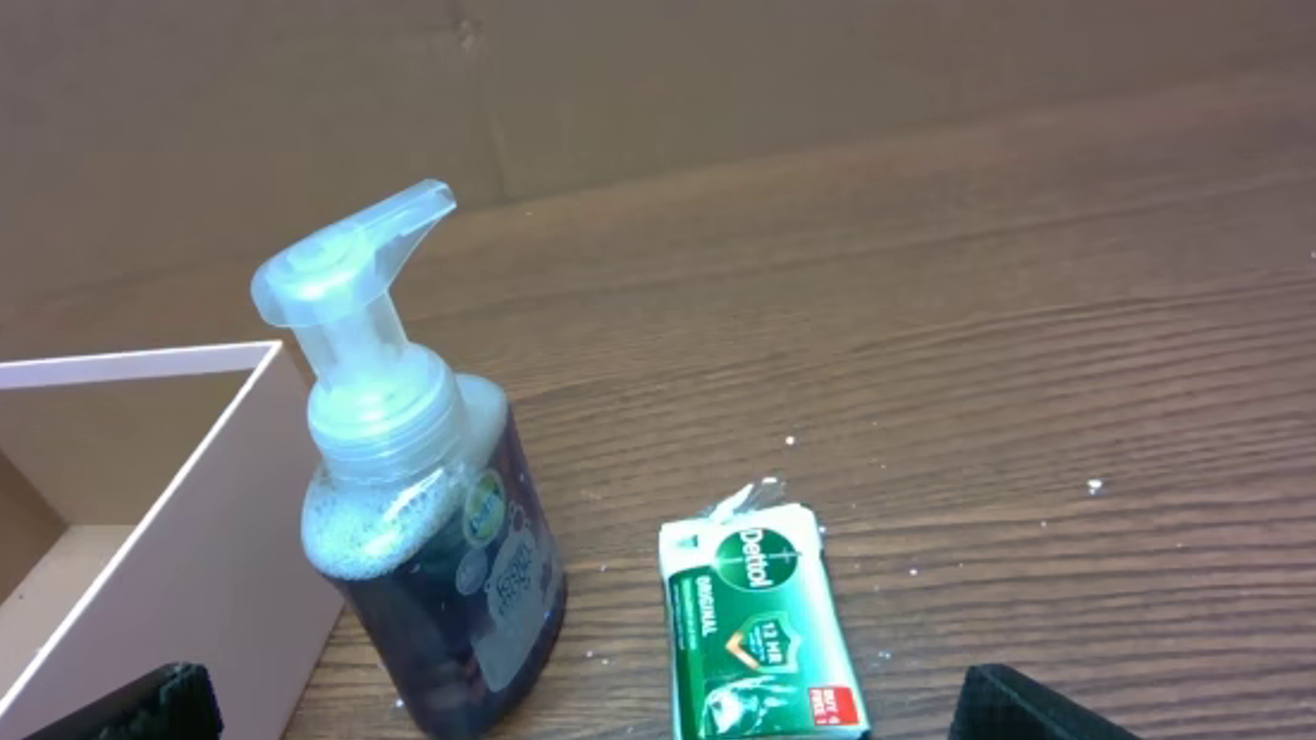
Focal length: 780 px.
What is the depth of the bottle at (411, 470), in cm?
22.7
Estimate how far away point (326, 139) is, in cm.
57.7
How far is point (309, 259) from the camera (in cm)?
19.0
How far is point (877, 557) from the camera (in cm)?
28.6
